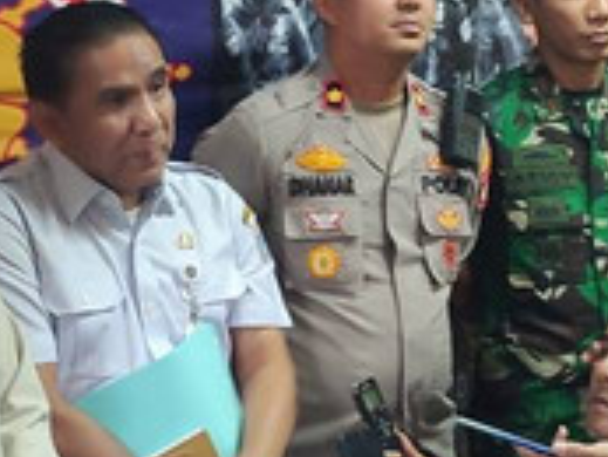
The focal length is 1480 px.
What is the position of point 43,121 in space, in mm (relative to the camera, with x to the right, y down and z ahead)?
(-423, -174, 2411)

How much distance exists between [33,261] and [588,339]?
1.14m

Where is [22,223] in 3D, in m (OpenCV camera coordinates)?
(-0.44, -0.01, 2.31)

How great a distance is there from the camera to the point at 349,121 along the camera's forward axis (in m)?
2.76

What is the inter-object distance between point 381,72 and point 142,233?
2.05 ft

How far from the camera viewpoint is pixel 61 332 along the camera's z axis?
2.31 metres

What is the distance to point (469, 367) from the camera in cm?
299

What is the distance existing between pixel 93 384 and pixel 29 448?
0.98 ft

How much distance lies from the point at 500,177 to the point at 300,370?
22.0 inches

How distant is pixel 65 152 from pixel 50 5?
486 mm

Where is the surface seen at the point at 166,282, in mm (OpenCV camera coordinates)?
(-221, 88, 2392)

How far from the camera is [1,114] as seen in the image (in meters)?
2.74

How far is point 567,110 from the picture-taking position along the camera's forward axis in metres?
2.90

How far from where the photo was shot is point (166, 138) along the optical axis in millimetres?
2362

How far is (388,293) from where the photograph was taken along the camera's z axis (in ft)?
8.95

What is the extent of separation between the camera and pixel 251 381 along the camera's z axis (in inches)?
97.5

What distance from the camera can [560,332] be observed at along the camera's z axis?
2.88 m

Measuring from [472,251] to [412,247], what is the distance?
8.8 inches
